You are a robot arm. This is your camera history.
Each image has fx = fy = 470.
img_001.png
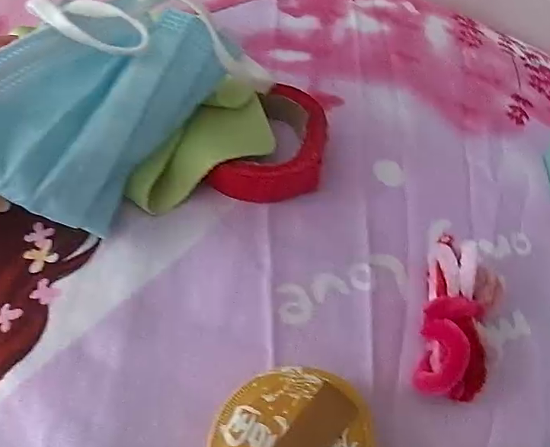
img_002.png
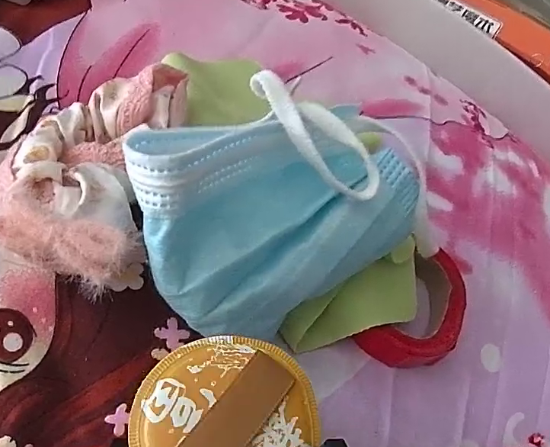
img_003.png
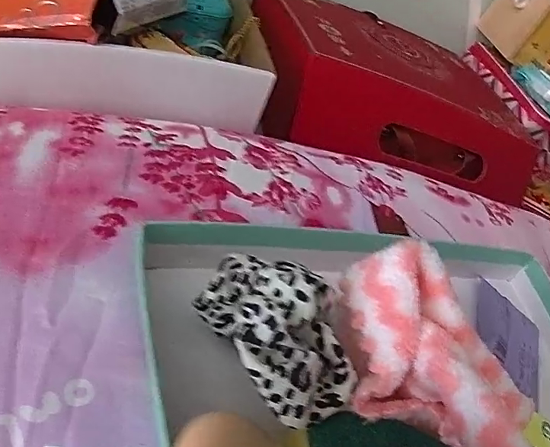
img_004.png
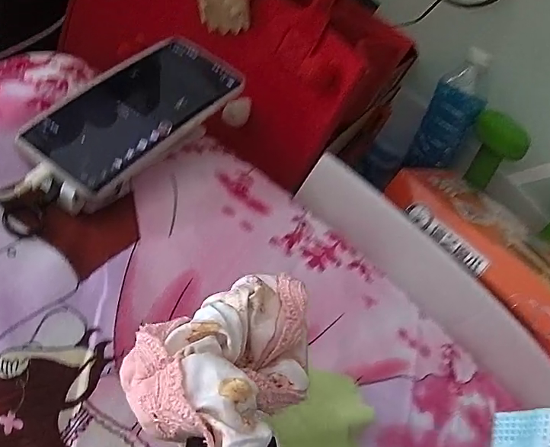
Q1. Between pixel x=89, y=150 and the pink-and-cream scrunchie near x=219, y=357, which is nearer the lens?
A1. pink-and-cream scrunchie near x=219, y=357

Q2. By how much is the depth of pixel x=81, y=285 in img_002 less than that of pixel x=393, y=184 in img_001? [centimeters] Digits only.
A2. 4.8

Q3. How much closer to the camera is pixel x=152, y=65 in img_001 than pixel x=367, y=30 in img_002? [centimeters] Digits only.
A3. 16.3

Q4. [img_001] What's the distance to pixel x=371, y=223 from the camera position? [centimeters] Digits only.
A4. 18.5

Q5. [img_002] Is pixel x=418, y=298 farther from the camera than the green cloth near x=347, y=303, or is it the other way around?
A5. pixel x=418, y=298

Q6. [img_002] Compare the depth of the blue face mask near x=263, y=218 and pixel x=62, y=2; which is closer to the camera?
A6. blue face mask near x=263, y=218

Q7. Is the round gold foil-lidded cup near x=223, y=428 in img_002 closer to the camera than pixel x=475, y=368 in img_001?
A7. yes

